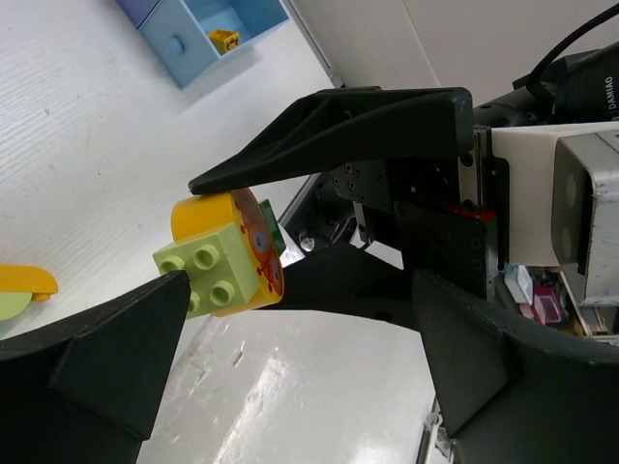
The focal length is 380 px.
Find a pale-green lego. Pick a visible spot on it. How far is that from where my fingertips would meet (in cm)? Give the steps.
Where the fingertips would meet: at (297, 278), depth ≈ 14.9 cm
Pale-green lego: at (216, 261), depth ≈ 14.6 cm
Ahead = object depth - fingertip depth = 14.6 - 14.9 = -0.3 cm
Right of the fingertips ≈ -3.1 cm
Down from the fingertips ≈ -0.7 cm
Straight-line distance = sqrt(ahead^2 + right^2 + down^2) = sqrt((-0.3)^2 + (-3.1)^2 + (-0.7)^2) = 3.2 cm
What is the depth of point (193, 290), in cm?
15.2
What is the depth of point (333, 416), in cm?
50.9
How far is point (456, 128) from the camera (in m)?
0.12
